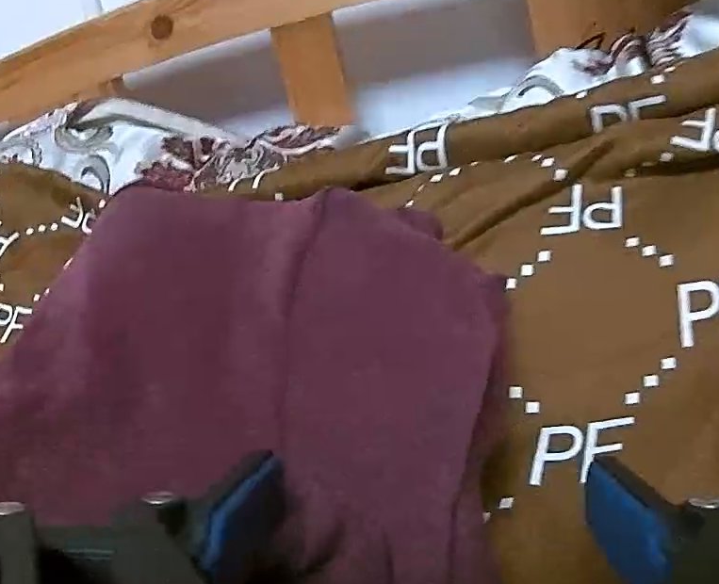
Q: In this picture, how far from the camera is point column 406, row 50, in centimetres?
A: 52.2
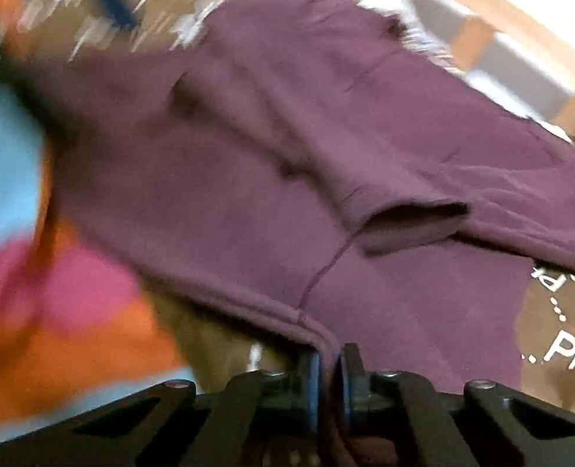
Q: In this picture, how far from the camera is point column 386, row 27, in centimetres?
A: 48.7
